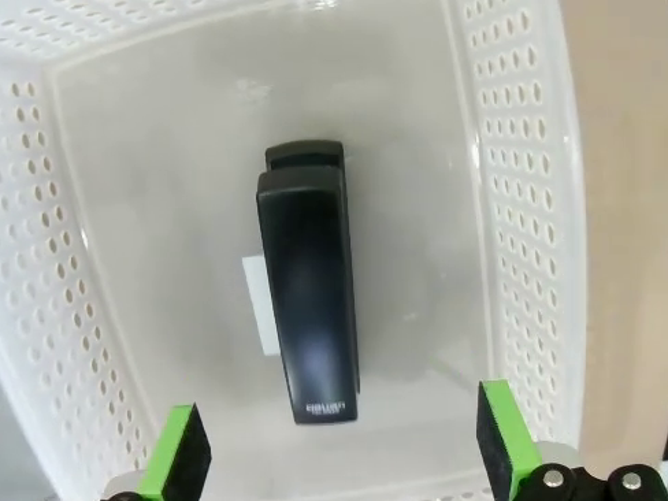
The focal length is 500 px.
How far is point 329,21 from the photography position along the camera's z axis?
0.634 feet

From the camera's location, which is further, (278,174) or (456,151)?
(456,151)

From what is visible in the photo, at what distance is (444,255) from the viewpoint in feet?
0.734

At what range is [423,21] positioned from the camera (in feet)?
0.636

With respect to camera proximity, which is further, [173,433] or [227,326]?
[227,326]

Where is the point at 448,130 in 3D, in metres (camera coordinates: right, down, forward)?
(0.050, -0.052, 0.208)

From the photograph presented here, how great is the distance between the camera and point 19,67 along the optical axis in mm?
173

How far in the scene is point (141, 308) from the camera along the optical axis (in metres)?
0.228

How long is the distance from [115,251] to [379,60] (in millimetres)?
148

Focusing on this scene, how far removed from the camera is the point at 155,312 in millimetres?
228

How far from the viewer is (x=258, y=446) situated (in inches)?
9.86

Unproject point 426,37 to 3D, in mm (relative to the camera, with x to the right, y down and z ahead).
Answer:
(40, -90, 196)

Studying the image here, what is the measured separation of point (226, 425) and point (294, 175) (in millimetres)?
146

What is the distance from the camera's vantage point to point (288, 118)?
0.672ft

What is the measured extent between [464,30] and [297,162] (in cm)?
9.0

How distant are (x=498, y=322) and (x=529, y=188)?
80mm

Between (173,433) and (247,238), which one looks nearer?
(173,433)

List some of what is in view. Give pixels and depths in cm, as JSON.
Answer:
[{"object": "basket", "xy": [520, 203], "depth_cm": 18.2}, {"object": "stapler", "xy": [308, 290], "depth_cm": 17.8}]
